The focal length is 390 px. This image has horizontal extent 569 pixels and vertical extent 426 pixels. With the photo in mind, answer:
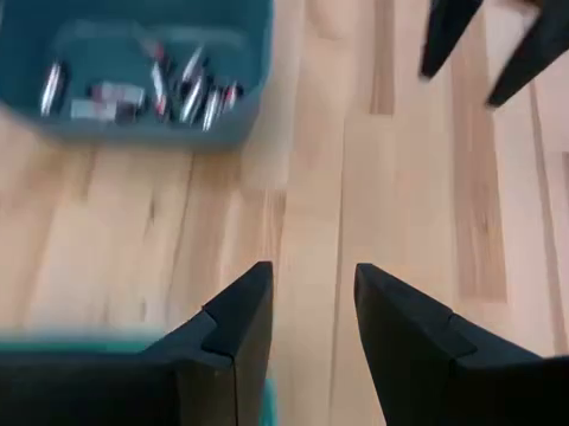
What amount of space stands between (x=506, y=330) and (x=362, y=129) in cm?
19.3

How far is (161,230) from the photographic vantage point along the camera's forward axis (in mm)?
291

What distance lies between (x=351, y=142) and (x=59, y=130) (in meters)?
0.228

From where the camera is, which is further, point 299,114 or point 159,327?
point 299,114

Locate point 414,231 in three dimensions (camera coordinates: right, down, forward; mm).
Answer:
(103, 15, 305)

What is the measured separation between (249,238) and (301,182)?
0.204 ft

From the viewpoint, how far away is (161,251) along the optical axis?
286 millimetres

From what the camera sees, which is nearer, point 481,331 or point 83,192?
point 481,331

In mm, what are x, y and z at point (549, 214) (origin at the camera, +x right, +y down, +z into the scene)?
(219, 1, 317)

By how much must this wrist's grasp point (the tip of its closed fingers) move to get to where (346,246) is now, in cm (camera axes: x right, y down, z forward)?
(3.9, 0.6, 18.7)

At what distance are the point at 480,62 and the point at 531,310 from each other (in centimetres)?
22.8

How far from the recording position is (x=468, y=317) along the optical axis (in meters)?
0.286

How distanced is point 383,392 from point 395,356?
0.044 feet

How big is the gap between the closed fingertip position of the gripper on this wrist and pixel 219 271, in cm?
18.5

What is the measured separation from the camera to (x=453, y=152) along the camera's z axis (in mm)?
329

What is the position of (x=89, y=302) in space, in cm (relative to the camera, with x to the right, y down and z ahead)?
(-14.0, 6.4, 27.1)

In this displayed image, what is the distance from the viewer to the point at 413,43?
363 millimetres

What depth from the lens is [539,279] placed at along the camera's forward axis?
29.9 cm

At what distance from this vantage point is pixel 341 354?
27.2 cm

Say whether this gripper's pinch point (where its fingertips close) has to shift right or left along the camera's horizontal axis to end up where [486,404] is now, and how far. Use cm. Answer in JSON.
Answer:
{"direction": "right", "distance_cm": 1.7}

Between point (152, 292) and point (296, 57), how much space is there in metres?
0.237

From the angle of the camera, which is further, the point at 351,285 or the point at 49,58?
the point at 49,58

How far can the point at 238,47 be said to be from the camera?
343 mm

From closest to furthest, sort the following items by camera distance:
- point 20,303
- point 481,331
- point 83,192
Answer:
point 481,331 → point 20,303 → point 83,192

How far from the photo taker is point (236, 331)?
0.066 meters

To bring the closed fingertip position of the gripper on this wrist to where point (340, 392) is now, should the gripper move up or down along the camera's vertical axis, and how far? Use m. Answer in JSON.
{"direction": "down", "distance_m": 0.104}

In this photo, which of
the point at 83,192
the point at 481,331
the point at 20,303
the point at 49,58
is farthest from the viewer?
the point at 49,58
